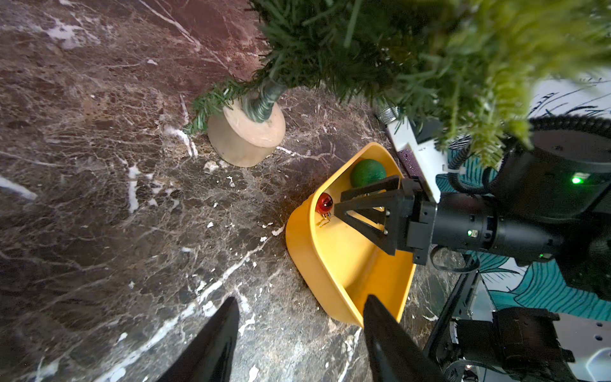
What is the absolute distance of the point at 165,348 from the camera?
160 millimetres

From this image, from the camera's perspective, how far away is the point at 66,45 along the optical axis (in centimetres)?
18.4

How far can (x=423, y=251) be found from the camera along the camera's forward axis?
8.02 inches

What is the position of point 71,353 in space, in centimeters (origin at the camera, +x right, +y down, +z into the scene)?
(-14.3, 9.8, 13.3)

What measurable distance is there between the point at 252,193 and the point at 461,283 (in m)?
0.570

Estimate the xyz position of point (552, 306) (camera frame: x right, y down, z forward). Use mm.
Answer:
(620, 279, 525)

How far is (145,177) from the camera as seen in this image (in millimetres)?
189

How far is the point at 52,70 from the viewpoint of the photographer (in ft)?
0.567

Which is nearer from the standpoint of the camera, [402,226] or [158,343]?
[158,343]

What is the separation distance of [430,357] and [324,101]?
45.2cm

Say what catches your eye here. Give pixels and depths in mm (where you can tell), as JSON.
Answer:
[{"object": "dark-red ball", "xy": [323, 202]}, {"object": "yellow tray", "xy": [307, 237], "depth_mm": 200}, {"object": "glittery green ball", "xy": [366, 172], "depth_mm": 330}]

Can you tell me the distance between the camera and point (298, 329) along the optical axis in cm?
22.9

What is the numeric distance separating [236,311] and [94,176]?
16.3cm

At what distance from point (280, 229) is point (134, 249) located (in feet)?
0.451

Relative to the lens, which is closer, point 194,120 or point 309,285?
point 194,120

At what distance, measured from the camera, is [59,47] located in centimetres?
18.1

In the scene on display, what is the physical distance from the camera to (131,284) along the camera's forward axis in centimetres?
16.1

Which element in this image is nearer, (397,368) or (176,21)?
(397,368)
